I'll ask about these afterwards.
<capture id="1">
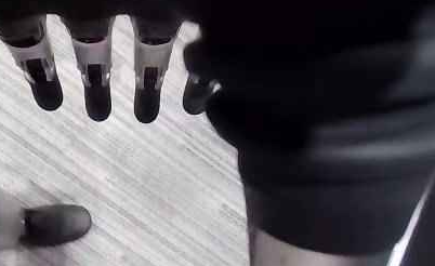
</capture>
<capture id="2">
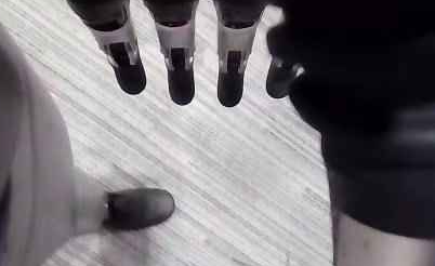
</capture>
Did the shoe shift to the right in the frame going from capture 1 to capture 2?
yes
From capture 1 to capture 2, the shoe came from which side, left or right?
left
